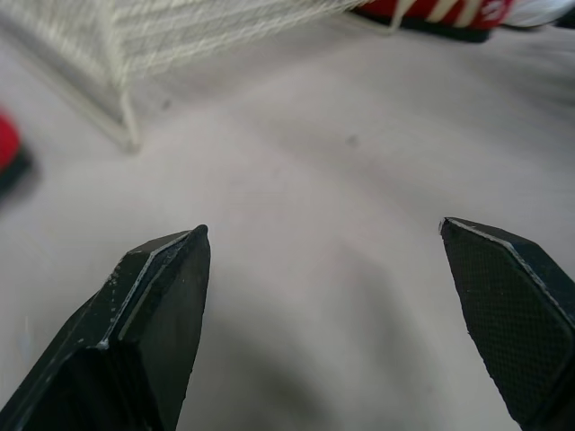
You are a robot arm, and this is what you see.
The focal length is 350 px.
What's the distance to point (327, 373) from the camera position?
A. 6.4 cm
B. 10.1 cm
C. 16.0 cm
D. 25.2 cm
B
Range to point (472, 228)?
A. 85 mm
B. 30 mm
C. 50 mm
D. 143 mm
A
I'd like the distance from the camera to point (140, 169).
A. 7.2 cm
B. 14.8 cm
B
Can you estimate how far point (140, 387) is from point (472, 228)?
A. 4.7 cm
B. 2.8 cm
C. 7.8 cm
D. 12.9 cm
C
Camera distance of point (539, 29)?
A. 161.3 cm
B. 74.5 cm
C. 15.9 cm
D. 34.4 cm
D
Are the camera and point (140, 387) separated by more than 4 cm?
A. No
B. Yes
B
